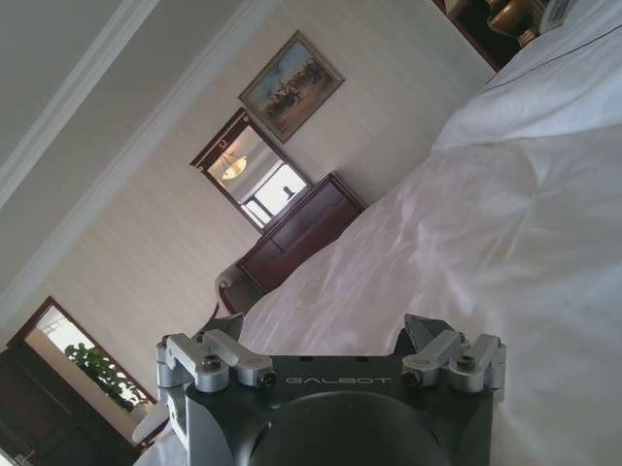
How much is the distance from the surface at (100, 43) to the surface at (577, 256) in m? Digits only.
3.05
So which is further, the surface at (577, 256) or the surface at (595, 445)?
surface at (577, 256)
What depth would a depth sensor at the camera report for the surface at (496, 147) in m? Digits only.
0.84
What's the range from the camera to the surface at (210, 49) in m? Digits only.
3.40
